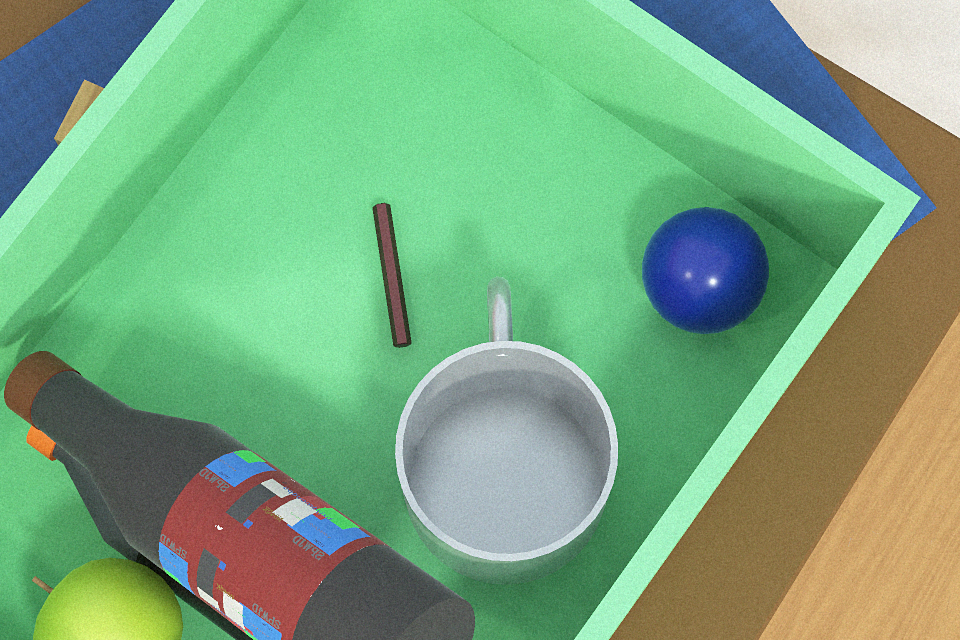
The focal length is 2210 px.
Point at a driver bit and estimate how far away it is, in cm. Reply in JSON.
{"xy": [391, 275], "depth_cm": 101.1}
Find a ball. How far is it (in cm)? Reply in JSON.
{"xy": [705, 270], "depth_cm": 96.1}
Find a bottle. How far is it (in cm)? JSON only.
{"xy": [234, 521], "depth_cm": 85.4}
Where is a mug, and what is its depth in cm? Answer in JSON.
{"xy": [506, 456], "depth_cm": 99.6}
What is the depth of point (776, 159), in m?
0.943
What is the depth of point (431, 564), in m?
0.989
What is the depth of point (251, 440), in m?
1.002
